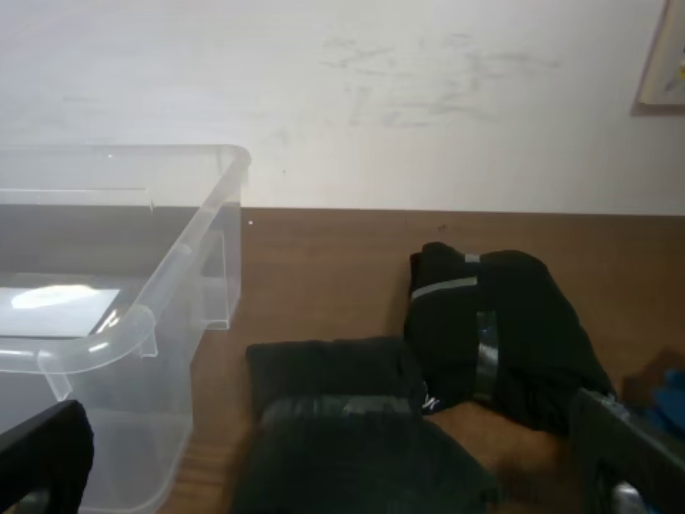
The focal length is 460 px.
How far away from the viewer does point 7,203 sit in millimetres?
421

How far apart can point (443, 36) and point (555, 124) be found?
17.4cm

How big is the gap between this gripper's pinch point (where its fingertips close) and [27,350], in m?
0.14

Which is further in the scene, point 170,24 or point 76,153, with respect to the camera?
point 170,24

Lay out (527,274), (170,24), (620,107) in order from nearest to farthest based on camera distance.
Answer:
(527,274) → (170,24) → (620,107)

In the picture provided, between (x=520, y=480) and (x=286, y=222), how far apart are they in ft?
1.30

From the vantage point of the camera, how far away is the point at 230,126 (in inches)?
22.64

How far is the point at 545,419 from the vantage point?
0.994 ft

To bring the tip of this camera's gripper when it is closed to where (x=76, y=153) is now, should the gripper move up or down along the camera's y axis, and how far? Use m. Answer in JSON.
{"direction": "up", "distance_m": 0.128}

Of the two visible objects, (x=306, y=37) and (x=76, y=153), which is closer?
(x=76, y=153)

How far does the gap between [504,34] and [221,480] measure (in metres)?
0.52

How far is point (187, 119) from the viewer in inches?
22.45

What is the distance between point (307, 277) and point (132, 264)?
178 mm

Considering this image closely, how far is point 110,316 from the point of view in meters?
0.40

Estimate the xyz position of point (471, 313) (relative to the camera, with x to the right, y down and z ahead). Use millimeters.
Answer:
(91, 40, 338)

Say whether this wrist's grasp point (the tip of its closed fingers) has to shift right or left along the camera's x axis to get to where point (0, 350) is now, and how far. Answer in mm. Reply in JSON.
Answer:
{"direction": "left", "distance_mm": 126}

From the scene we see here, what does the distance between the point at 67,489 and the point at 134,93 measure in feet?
1.88

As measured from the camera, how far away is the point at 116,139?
1.916 feet

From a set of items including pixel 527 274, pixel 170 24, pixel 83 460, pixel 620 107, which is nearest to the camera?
pixel 83 460

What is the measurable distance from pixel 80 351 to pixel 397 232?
1.440 feet

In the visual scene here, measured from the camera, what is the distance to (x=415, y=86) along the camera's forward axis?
549 millimetres

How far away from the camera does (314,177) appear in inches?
23.93

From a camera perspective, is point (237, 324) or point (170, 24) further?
point (170, 24)

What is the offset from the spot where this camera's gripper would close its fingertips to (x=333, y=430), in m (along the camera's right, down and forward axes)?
(0.001, 0.063, 0.166)

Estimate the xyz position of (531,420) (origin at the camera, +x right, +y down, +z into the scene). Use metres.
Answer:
(0.123, 0.107, 0.310)

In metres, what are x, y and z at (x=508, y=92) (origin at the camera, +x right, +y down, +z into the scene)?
(0.192, -0.192, 0.551)

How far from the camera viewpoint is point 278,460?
0.24m
